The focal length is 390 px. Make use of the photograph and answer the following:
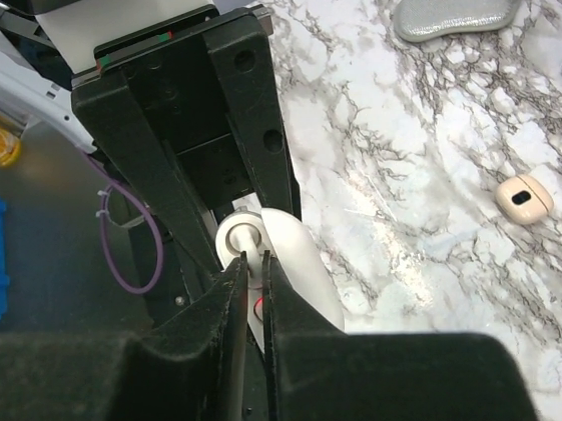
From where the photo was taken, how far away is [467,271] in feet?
1.42

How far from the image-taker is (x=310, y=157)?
536 millimetres

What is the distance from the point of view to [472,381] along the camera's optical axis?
0.03m

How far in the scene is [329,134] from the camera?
1.776 ft

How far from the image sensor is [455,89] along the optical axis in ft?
1.69

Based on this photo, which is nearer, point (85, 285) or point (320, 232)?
point (320, 232)

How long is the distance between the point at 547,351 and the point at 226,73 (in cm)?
41.9

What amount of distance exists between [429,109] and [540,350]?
0.30 metres

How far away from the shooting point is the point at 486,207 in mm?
452

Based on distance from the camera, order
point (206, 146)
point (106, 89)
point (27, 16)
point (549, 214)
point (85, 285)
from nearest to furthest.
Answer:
1. point (106, 89)
2. point (206, 146)
3. point (27, 16)
4. point (549, 214)
5. point (85, 285)

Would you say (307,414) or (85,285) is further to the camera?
(85,285)

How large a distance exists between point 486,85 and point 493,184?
13.9cm

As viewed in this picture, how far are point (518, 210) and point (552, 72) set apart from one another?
0.659 ft

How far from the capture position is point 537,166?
0.45 m

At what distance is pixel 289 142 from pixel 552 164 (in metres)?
0.32

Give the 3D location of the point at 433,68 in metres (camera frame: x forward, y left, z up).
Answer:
(0.536, -0.206, 0.193)

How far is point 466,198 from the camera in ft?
1.51

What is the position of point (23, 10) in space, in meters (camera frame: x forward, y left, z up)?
(0.122, 0.082, 0.064)

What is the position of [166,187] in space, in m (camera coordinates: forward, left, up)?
(0.154, 0.045, 0.009)

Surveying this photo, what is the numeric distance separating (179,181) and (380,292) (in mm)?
348

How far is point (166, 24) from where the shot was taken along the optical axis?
144mm

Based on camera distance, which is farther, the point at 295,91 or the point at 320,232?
the point at 295,91

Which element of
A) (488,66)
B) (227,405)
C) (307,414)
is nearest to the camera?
(307,414)
